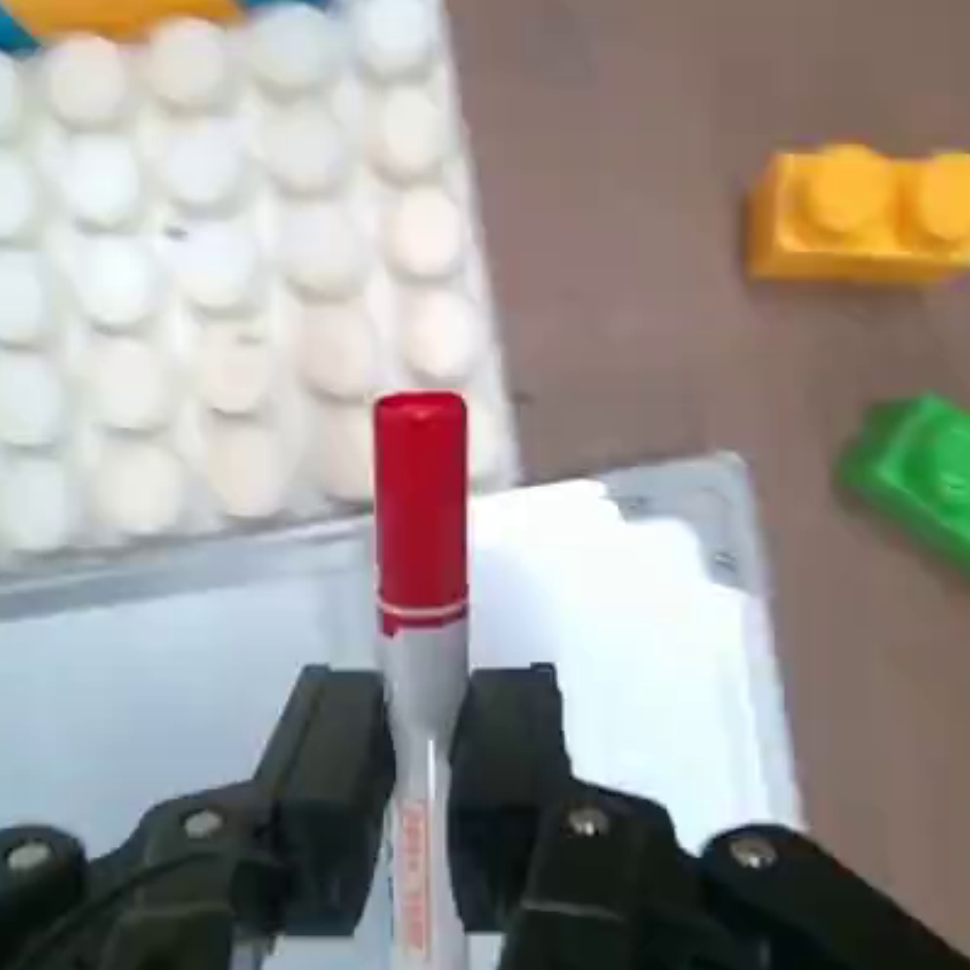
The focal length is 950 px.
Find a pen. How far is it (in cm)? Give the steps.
Location: (419, 426)
Endpoints: (387, 694), (462, 693)
Size in pixels = sqrt((462 - 387)^2 + (694 - 693)^2) = 75 px
Real size: about 1.0 cm
Depth = focal length * real size / size in pixels = 950 * 1.0 / 75 = 12.7 cm
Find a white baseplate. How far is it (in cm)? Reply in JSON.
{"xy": [86, 296], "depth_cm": 27.8}
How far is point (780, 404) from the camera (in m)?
0.318
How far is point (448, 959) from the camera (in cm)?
13.1
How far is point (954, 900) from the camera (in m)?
0.308
